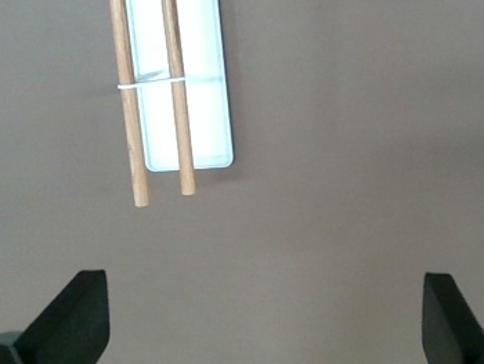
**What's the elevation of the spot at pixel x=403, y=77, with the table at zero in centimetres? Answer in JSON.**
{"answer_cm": 0.0}

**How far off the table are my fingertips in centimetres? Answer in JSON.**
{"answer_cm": 47.5}

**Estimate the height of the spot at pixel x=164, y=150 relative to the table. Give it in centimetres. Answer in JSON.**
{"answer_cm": 2.4}

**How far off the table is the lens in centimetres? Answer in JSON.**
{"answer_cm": 62.8}

